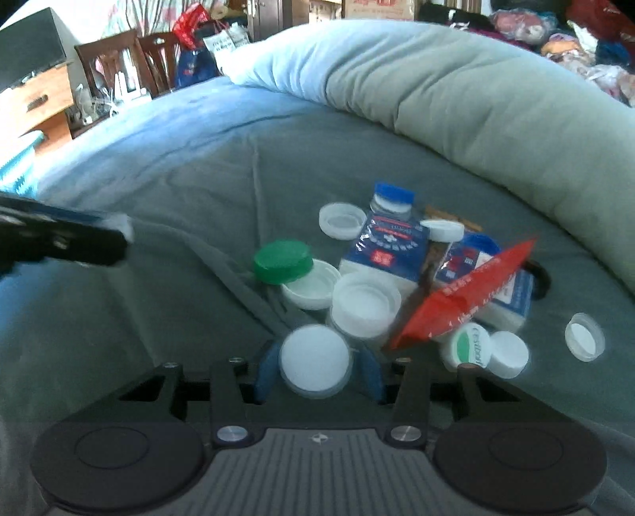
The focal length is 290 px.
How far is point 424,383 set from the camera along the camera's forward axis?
79 mm

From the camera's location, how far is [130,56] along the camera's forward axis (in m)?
1.150

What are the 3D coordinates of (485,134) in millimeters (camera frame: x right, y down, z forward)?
(212, -182, 307)

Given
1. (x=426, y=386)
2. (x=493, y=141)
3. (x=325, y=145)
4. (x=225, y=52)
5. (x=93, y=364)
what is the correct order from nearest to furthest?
(x=426, y=386) → (x=93, y=364) → (x=493, y=141) → (x=325, y=145) → (x=225, y=52)

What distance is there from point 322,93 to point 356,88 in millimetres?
91

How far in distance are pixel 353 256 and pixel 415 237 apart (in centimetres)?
5.3

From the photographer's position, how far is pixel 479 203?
0.294 m

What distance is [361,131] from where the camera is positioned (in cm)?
42.2

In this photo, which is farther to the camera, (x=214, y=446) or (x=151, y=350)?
(x=151, y=350)

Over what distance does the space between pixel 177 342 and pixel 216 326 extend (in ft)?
0.086

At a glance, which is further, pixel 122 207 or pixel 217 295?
pixel 122 207

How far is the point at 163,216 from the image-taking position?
0.255 m

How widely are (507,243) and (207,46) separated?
207.6cm

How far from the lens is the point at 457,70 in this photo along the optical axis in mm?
316

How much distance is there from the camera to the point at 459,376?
81 millimetres

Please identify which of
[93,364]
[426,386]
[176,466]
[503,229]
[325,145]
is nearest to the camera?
[176,466]

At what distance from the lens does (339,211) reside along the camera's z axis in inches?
10.10

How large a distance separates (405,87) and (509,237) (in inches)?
11.02

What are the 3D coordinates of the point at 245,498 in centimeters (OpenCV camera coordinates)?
(-1.3, 3.7, 3.8)

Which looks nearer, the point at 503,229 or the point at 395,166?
the point at 503,229

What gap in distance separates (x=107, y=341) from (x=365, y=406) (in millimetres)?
167

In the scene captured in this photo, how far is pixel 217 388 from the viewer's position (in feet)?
0.249

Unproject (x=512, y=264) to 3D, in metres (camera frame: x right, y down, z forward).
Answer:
(0.126, -0.008, 0.165)
